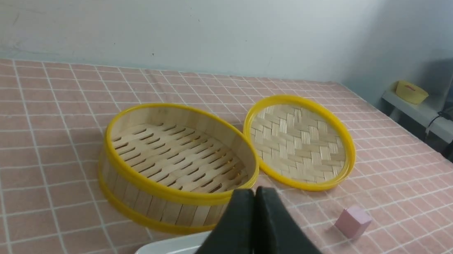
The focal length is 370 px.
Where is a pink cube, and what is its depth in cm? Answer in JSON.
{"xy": [353, 221], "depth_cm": 57.5}
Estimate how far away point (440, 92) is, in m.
1.644
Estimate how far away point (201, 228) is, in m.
0.479
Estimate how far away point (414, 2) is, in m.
1.224
